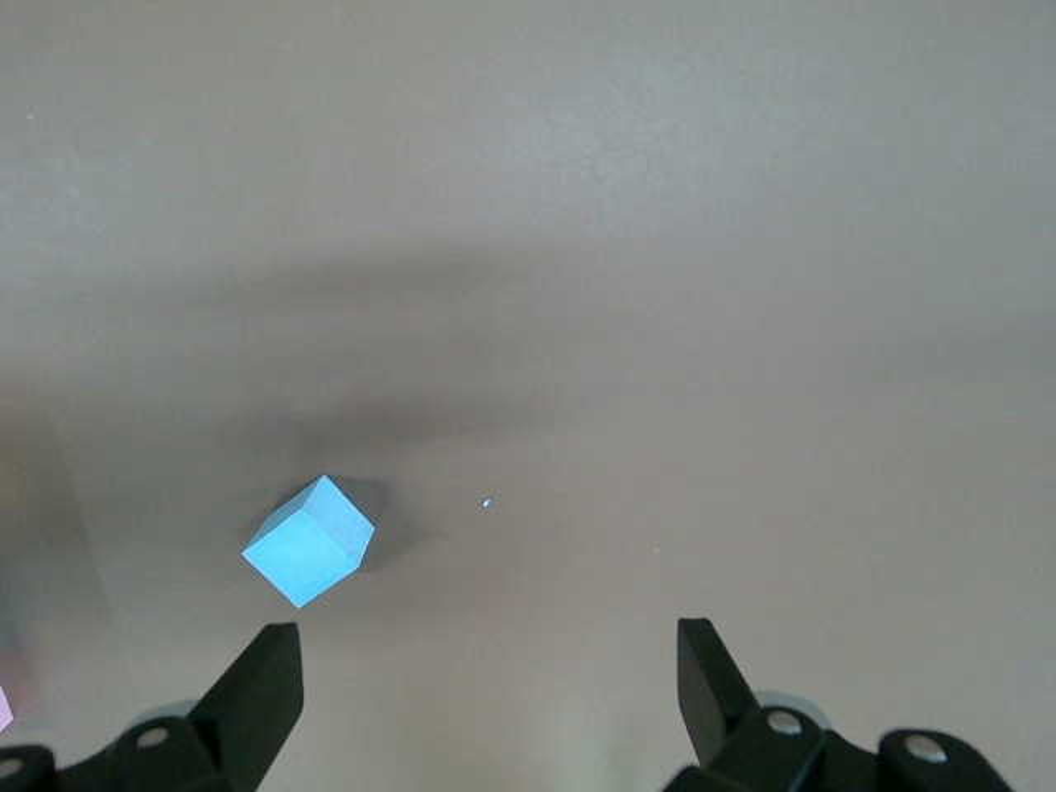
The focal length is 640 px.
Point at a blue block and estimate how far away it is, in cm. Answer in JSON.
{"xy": [314, 540], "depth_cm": 45.5}
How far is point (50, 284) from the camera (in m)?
0.454
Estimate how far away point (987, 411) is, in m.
0.501
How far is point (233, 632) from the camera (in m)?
0.543
